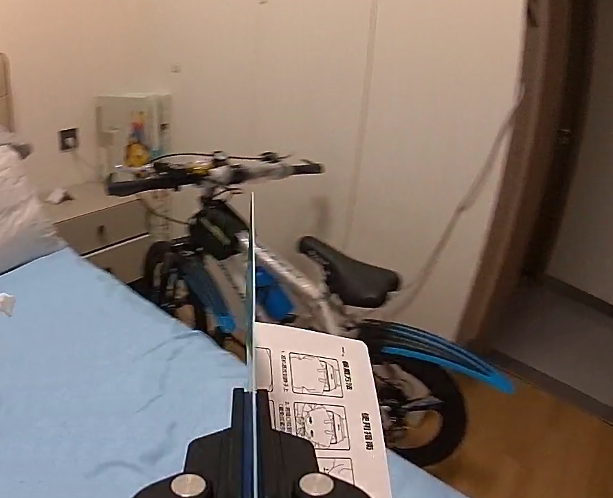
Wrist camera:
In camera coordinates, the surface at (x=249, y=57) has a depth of 127.0 centimetres.
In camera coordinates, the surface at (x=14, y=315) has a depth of 75.4 centimetres.
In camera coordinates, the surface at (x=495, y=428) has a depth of 130.8 centimetres.
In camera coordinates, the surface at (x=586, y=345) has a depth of 189.8 centimetres.
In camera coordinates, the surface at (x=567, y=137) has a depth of 220.8 centimetres.
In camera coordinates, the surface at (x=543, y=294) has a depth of 237.4 centimetres.
